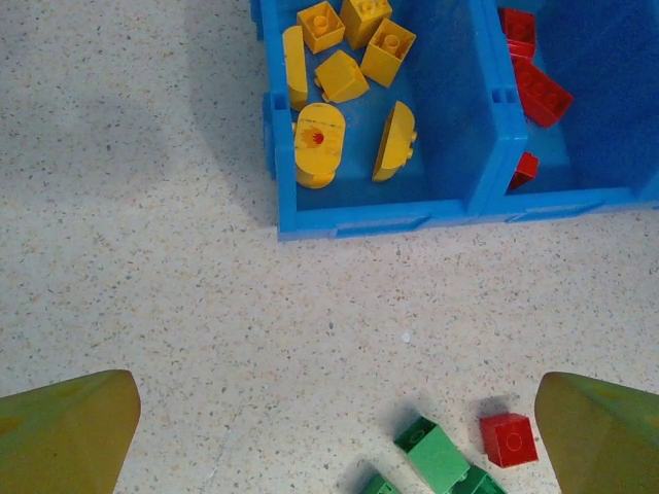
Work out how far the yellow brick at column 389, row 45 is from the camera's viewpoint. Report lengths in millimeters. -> 342 millimeters
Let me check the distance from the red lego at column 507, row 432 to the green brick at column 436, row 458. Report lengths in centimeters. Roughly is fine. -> 6 centimeters
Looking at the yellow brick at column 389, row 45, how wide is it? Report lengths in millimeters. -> 32 millimeters
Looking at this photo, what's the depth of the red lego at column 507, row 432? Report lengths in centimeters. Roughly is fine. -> 31 centimeters
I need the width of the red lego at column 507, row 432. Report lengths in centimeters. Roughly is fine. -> 4 centimeters
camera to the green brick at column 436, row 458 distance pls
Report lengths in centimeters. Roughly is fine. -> 29 centimeters
